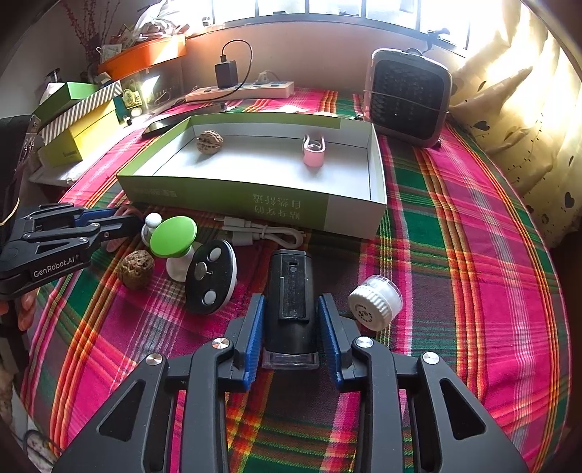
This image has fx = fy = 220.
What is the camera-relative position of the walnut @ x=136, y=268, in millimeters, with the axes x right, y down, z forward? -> [-99, 16, 120]
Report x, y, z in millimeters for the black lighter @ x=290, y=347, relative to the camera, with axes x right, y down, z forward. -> [0, 48, 97]
